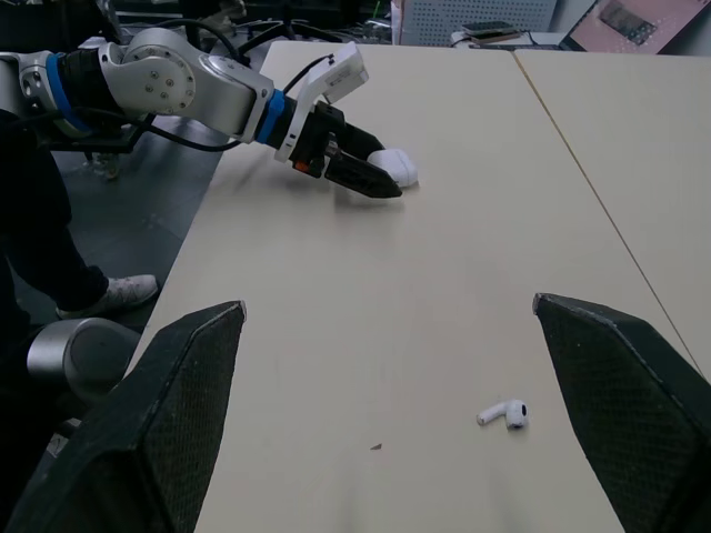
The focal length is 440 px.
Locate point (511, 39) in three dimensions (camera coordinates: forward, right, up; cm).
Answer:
(120.6, 44.0, 65.6)

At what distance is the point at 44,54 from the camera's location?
337 mm

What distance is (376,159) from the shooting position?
0.43m

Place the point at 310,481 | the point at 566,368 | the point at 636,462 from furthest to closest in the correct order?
the point at 310,481 → the point at 566,368 → the point at 636,462

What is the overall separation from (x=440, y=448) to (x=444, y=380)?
4.6cm

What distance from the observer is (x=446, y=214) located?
1.327ft

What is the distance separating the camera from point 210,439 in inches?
3.13

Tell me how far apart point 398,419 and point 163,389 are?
0.23 meters

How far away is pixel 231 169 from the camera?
0.44 meters

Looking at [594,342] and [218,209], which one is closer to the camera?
[594,342]

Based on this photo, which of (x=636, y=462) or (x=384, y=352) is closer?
(x=636, y=462)

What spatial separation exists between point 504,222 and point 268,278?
221 mm

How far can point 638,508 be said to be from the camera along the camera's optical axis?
68mm

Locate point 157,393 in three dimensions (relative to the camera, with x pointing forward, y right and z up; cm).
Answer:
(6.3, -2.9, -1.8)

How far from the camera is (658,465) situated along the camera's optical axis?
6.4 cm

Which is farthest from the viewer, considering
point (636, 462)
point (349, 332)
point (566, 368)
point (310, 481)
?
point (349, 332)

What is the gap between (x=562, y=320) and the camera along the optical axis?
92 mm

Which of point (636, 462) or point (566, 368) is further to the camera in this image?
point (566, 368)

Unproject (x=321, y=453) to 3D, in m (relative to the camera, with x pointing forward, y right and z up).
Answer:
(0.253, -0.021, -0.108)

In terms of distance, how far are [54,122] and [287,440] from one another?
1.023 ft

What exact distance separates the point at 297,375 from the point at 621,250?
0.30 meters

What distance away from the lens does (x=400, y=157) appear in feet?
1.41
